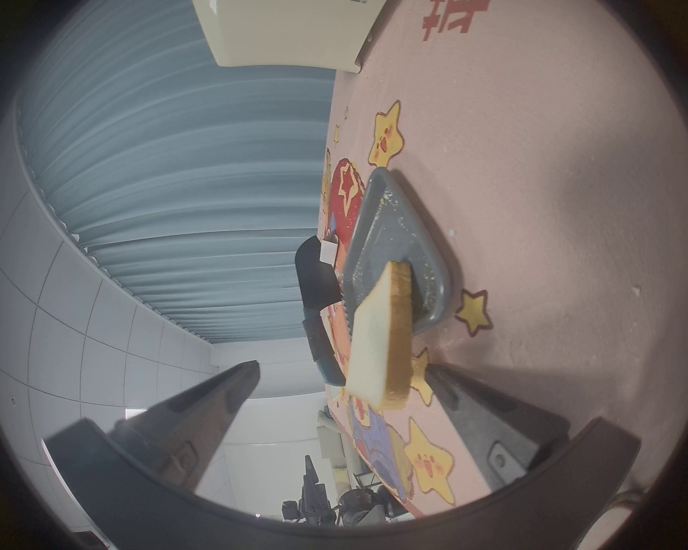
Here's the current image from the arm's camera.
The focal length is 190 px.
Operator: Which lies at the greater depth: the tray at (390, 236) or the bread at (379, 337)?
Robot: the tray
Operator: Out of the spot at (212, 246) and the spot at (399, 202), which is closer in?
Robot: the spot at (399, 202)
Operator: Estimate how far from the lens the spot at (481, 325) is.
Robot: 0.062 metres
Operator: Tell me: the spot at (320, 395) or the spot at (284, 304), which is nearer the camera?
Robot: the spot at (284, 304)
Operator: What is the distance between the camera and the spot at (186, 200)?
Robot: 0.823 metres
